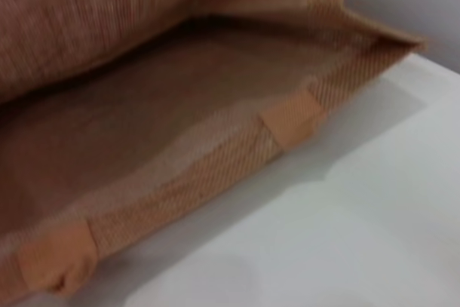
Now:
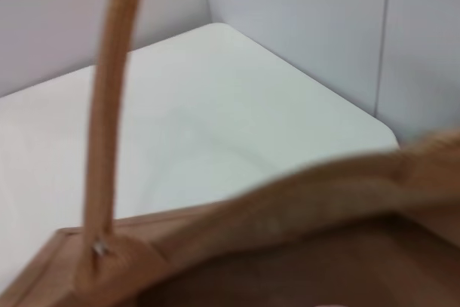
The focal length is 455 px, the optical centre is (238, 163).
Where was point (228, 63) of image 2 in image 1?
out of view
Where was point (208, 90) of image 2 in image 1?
out of view
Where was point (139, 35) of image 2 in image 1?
out of view
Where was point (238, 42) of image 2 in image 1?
out of view
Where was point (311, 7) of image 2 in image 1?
out of view
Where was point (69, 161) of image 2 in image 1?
out of view
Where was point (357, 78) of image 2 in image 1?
out of view
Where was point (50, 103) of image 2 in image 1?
out of view
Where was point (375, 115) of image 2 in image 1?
out of view
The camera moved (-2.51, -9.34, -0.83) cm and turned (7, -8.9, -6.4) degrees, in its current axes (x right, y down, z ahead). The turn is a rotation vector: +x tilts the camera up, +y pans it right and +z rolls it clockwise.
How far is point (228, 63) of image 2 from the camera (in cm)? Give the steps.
Same point in image 1: out of view, so can't triangulate
Estimated depth ≈ 65.0 cm
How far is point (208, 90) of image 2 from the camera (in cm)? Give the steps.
Same point in image 1: out of view, so can't triangulate
Estimated depth ≈ 60.0 cm
